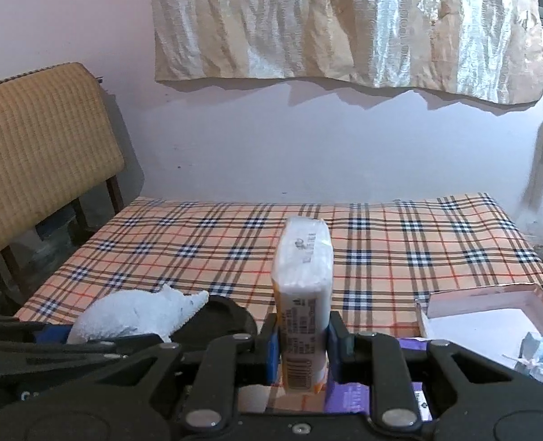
**Q: distance between point (83,37) and point (296,291)? Answer in centimeters. No need to be exact. Just the number.**
149

**Taking 200 cm as the threshold, is point (38,133) beyond it from the camera?**
No.

**farther from camera: point (304,278) than point (419,154)?**
No.

**Which one is closer up, point (83,37) or point (523,275)?**
point (523,275)

**From where this photo was taken, how far away is point (296,291)? Answer in centimeters. No need to be exact. Just the number.**
11

**What's the length of the vector from point (523,275) to point (202,265)? Answer in centimeters. No need to be exact. Just the number.**
52

**Let me know the depth of point (202,265). Answer in centimeters. No need to be exact. Just the number.**
54

**Estimate, in the real 3D scene, the distance from point (304,278) to point (38,133). Answer in centimeters. No need to be exact. Just the number.**
105

